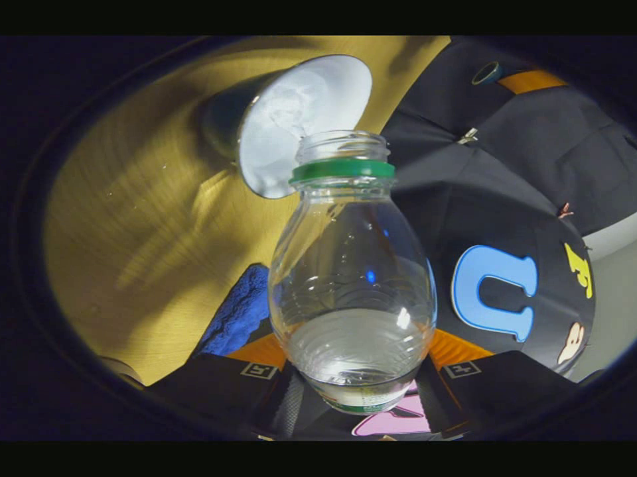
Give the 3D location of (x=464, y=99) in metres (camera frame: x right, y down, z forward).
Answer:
(0.388, -0.475, 0.371)

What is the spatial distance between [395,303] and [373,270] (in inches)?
0.61

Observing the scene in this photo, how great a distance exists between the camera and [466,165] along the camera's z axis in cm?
39.6

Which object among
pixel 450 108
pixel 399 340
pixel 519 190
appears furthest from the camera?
pixel 450 108

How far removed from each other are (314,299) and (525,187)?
60.7cm

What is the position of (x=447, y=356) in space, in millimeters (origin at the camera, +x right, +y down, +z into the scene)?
(54, 61, 67)

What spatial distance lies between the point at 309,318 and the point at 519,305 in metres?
0.56

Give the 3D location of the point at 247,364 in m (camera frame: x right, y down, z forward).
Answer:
(-0.034, 0.060, 0.072)

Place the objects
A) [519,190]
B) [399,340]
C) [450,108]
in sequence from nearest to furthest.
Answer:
[399,340], [519,190], [450,108]

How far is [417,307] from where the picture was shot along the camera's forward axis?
67 millimetres

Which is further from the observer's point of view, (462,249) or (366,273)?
(462,249)

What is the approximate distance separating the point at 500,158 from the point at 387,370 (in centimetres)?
60.6

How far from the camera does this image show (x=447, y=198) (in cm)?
40.9

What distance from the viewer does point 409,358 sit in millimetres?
67

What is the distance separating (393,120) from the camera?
475mm

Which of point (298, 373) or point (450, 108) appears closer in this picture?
point (298, 373)

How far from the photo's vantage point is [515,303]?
1.043ft

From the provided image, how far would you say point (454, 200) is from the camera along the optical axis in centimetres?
40.3

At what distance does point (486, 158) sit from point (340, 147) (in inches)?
21.50

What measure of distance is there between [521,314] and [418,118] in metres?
0.66

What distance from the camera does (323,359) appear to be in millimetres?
70

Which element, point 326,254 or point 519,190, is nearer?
point 326,254

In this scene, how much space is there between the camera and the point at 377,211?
0.07m
